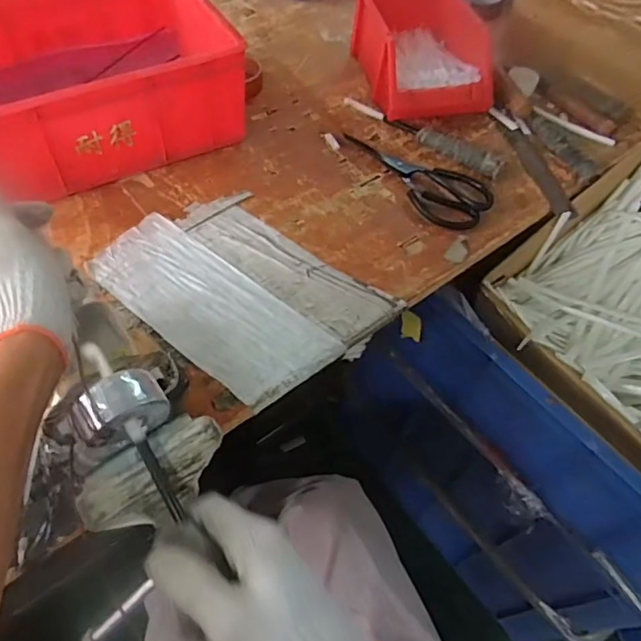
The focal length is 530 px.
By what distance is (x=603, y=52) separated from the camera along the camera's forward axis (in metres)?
0.801

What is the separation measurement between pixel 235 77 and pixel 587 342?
0.579 metres

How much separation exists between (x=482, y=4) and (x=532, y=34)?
8.59 inches

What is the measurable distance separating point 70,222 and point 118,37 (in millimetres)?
366

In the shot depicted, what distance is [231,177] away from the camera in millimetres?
709

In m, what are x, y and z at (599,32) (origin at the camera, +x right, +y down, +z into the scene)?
(0.403, -0.424, 0.790)

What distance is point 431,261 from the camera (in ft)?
2.159

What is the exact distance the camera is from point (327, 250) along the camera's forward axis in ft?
2.127

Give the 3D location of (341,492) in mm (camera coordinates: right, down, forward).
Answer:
(21, 203, 663)

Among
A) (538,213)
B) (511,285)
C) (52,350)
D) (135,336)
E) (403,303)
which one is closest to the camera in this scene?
(52,350)

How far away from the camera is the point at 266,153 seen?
0.739m

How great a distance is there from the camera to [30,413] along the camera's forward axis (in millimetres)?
331

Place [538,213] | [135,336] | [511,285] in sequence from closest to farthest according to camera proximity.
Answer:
[135,336] → [538,213] → [511,285]

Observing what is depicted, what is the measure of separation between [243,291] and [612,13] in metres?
0.659

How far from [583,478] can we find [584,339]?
176 mm

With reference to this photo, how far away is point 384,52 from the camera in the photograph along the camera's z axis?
739mm

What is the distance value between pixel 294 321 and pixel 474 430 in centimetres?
38.1

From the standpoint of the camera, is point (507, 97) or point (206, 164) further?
point (507, 97)

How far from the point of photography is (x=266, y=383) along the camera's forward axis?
1.799 feet

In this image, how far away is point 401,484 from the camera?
123.1 centimetres

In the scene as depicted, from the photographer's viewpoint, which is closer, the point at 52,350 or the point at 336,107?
the point at 52,350

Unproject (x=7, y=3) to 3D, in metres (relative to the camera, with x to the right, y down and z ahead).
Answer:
(-0.456, -0.463, 0.691)

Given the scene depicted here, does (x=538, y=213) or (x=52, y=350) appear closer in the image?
(x=52, y=350)
